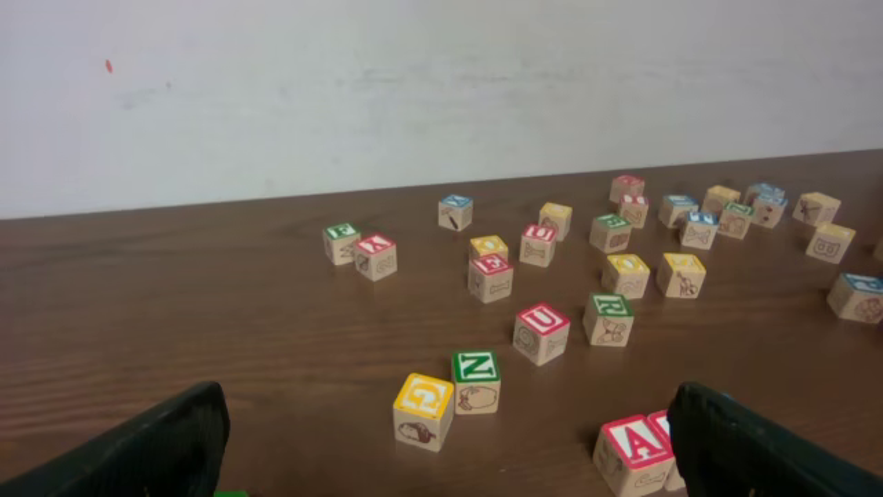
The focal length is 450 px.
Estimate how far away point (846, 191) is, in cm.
63.7
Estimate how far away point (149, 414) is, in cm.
7.6
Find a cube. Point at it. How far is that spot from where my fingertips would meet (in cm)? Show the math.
Where the fingertips would meet: at (439, 407), depth ≈ 9.5 cm
Cube: at (421, 406), depth ≈ 26.6 cm
Forward = object depth - fingertip depth = 26.6 - 9.5 = 17.1 cm
Right of the fingertips ≈ -1.2 cm
Down from the fingertips ≈ 6.0 cm
Straight-line distance = √(forward² + right² + down²) = √(17.1² + (-1.2)² + 6.0²) = 18.2 cm
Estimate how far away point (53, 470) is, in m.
0.06
